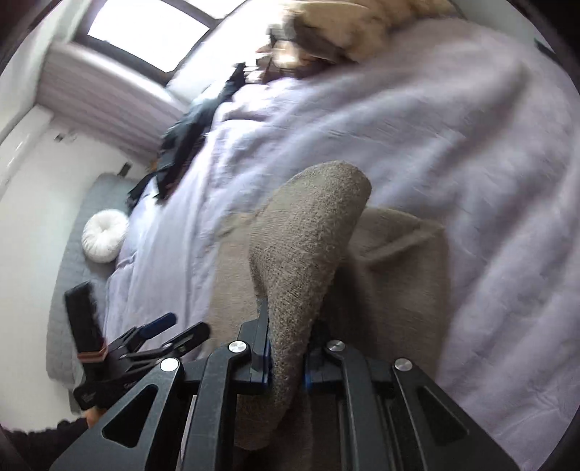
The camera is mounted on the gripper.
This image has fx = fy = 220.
Query: hey which is further back, the surface at [438, 294] or the surface at [187, 221]
Tell me briefly.
Result: the surface at [187, 221]
Query: Which one is closer to the lens, the surface at [421, 99] or the surface at [177, 278], in this image? Tell me briefly.
Result: The surface at [421, 99].
Query: Does the surface at [296, 383] appear closer to the camera than the surface at [357, 110] in this picture?
Result: yes
Query: i need the depth for the surface at [114, 142]
(in meters) Tell me briefly.
Result: It's roughly 1.504 m from the lens.
Query: how far apart the surface at [114, 142] and the surface at [187, 221]
(in meters) Tell me briefly.
Result: About 1.970 m.
Query: how far the surface at [296, 383] from the surface at [177, 278]
(in meters) Tell me briefly.
Result: About 0.447 m, straight-line.
